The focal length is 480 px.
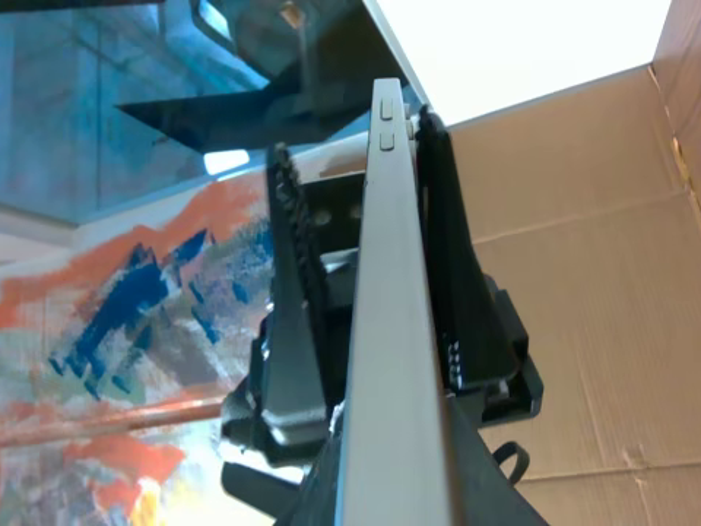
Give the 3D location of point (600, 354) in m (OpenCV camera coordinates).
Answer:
(0.384, 0.140, 0.697)

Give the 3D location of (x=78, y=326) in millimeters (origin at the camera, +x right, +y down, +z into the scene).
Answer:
(-623, 146, 1133)

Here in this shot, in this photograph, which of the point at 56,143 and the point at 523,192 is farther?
the point at 56,143

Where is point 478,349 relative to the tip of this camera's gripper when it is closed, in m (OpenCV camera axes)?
(0.027, -0.011, 0.028)

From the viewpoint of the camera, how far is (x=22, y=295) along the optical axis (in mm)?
1227

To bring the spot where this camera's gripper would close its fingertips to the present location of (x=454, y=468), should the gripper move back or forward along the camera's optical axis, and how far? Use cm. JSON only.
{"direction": "back", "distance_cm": 3.0}

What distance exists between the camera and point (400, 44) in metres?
0.679

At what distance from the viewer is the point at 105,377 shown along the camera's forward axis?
1.076 m

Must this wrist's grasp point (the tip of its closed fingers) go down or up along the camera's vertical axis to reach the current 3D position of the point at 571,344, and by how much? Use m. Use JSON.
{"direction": "down", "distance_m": 0.093}

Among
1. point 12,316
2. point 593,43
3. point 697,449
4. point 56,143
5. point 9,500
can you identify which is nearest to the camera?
point 697,449

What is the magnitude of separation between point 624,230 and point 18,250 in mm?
1319

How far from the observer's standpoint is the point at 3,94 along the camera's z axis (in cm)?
80.1

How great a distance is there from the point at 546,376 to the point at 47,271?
116.3cm

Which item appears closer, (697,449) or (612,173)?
(697,449)

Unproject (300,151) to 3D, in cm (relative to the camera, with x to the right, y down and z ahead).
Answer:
(-10.0, -22.8, 97.5)

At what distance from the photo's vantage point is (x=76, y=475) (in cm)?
106.4

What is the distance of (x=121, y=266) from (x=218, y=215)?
27.5 centimetres

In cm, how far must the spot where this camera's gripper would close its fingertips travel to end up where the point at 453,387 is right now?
3.7

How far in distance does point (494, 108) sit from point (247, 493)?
77.4 cm

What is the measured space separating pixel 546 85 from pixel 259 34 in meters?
0.472

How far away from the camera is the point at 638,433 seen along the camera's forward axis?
0.659m

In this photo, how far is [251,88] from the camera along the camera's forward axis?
79.4 cm

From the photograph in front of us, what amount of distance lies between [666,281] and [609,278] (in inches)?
3.08

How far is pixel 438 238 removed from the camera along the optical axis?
119 mm

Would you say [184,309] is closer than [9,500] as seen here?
Yes

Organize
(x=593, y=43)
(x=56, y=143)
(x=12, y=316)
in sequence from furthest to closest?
(x=12, y=316) > (x=56, y=143) > (x=593, y=43)

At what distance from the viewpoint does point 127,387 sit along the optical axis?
1048mm
